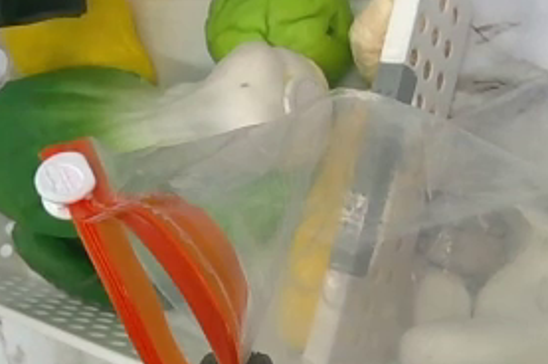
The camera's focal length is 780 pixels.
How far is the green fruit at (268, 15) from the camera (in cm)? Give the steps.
Real size ≈ 6.5 cm
Edge pixels: (212, 3), (347, 32)
Apparent size = sqrt((347 - 212)^2 + (32 - 3)^2) = 138 px
Distance = focal length * real size / apparent size = 780 * 6.5 / 138 = 36.7 cm
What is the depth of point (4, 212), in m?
0.445
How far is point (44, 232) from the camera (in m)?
0.433
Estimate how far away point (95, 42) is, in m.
0.437
